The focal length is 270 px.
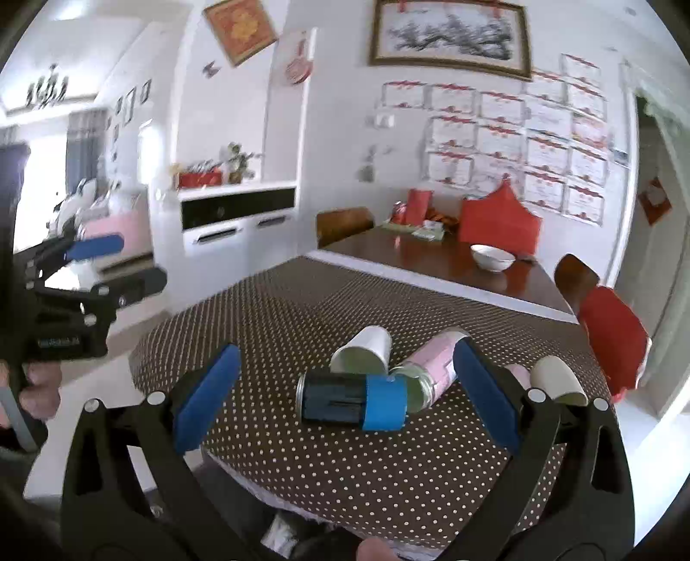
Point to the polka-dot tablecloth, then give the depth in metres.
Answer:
(302, 466), 0.211 metres

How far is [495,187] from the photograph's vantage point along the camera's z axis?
1.202 meters

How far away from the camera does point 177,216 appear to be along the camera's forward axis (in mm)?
1054

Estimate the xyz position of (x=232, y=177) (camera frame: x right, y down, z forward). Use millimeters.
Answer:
(-657, -517, 1373)

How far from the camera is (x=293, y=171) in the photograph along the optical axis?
1.724 m

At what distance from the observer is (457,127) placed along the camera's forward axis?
1199 mm

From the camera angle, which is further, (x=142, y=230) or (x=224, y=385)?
(x=142, y=230)

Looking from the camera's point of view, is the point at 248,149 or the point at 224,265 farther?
the point at 248,149

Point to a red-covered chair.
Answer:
[613, 337]

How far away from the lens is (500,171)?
1165 millimetres

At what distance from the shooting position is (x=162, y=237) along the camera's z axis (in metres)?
1.301

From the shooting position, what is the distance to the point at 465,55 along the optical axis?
101.1 centimetres

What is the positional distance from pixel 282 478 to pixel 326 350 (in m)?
0.223

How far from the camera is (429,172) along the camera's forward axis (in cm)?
135.4

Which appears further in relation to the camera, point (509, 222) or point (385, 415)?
point (509, 222)

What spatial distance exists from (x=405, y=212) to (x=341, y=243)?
0.524m

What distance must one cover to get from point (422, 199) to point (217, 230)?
41.97 inches

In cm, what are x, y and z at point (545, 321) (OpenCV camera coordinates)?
(48.9, 13.2, 50.7)

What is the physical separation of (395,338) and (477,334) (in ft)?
0.553
